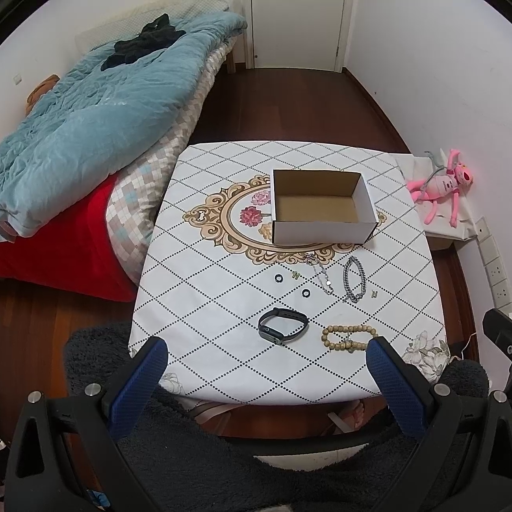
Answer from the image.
Q1. If you listed the objects in the order a Hebrew reader scans a line, which comes first, the pink plush toy or the black smartwatch?
A1. the pink plush toy

Q2. From the camera's view, which way should the pink plush toy be slid if it is meant to get closer to the black smartwatch sideways: right or left?
A2. left

Q3. Suppose someone stood far beyond both objects, looking straight back toward the camera. Which would be farther from them, the black smartwatch or the pink plush toy?
A3. the black smartwatch

Q4. Leaving out the nearer of the pink plush toy and the black smartwatch to the camera, is the black smartwatch the one left?
A4. no

Q5. In a smallest-to-largest lineup, would putting the diamond-patterned cloth at 212,265 after the black smartwatch be a mistake?
A5. no

